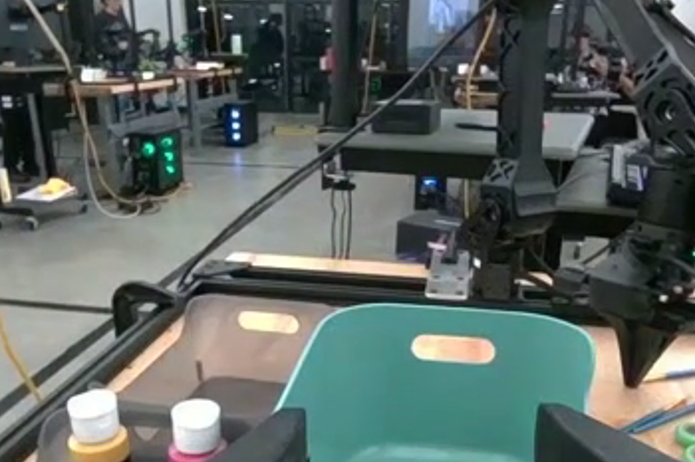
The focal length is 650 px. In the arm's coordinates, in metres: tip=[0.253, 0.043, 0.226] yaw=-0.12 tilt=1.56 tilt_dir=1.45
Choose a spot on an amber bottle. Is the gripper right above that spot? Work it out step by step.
Amber bottle: at (100, 461)
Going straight down, the gripper lands: below the image
Error right in the image ≈ -0.160 m
Error up in the image ≈ 0.226 m
Image right, in the arm's axes = (cos(yaw), sin(yaw)) = (cos(-0.12), sin(-0.12)) = (0.993, -0.120)
Image up, in the arm's axes = (-sin(yaw), cos(yaw)) = (0.120, 0.993)
Move = error right × image right + error up × image up = -0.160 × (0.993, -0.120) + 0.226 × (0.120, 0.993) = (-0.132, 0.244) m
Goal = tip + move = (0.253, 0.043) + (-0.132, 0.244) = (0.121, 0.287) m
Distance to move = √((-0.132)² + 0.244²) = 0.277 m
Lined up (within 0.02 m)? 0.277 ≥ 0.02, so no
